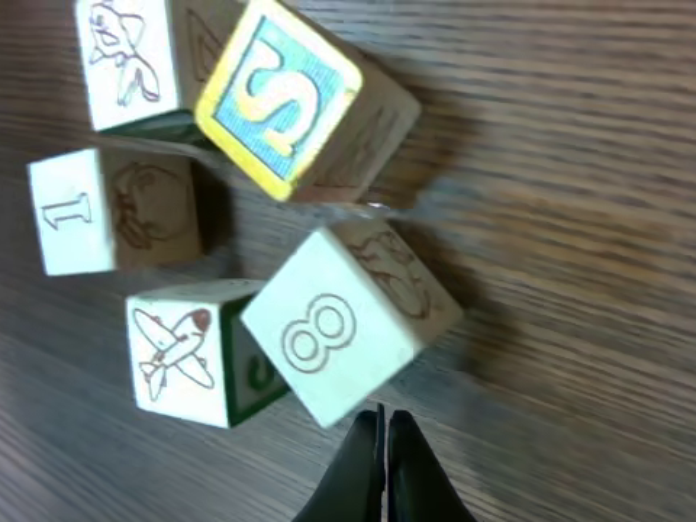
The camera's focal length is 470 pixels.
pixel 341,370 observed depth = 9.2cm
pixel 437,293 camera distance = 10.2cm
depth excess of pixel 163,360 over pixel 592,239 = 2.1cm
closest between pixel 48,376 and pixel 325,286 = pixel 325,286
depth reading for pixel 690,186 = 8.5cm
